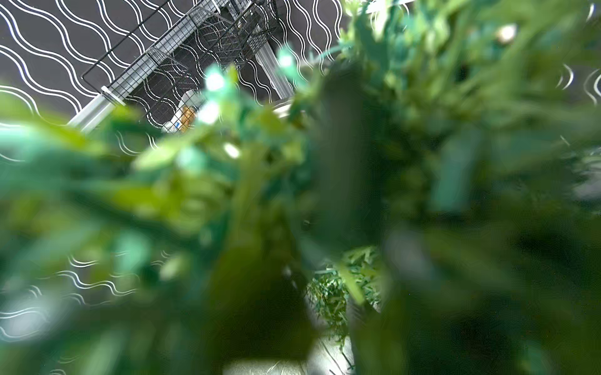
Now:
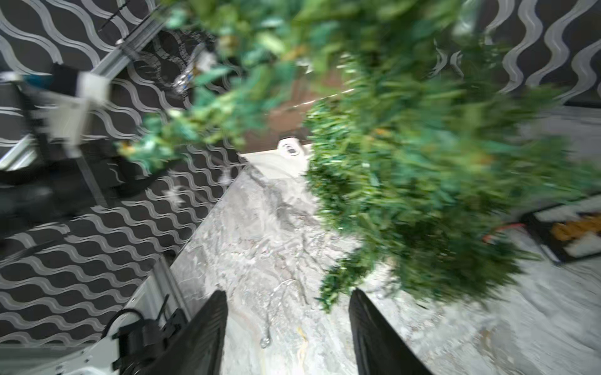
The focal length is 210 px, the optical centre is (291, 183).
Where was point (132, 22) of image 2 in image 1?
[121, 66]
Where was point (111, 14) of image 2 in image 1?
[97, 59]
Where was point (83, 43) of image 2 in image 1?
[63, 91]
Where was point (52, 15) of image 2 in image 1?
[29, 64]
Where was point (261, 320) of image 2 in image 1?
out of view
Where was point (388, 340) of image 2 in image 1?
on the gripper
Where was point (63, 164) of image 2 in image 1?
moved
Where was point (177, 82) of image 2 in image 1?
[164, 130]
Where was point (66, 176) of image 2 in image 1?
moved
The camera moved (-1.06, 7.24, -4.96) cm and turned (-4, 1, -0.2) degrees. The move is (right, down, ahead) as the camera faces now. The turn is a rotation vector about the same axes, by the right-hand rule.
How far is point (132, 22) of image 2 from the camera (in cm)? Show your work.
Match in image 1: (121, 66)
Lens distortion: small, but non-square pixels can throw off triangulation
Depth by eye ~ 44.9 cm
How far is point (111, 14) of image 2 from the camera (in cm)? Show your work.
Match in image 1: (97, 59)
Lens distortion: small, but non-square pixels can throw off triangulation
Depth by eye ~ 42.7 cm
